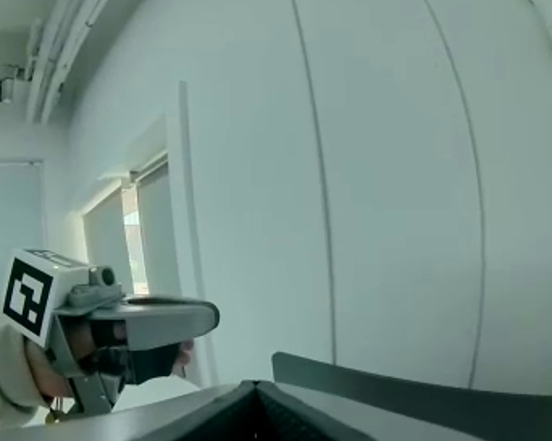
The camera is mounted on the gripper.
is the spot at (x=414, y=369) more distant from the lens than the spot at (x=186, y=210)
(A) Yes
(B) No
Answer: (B) No
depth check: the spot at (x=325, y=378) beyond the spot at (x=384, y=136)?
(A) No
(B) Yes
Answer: (A) No
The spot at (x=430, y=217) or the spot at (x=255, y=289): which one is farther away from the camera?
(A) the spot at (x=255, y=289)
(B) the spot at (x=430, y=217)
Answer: (A) the spot at (x=255, y=289)
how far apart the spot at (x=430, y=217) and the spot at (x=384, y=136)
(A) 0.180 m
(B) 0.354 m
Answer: (A) 0.180 m
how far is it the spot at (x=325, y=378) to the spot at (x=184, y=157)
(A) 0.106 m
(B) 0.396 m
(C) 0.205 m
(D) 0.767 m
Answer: (D) 0.767 m
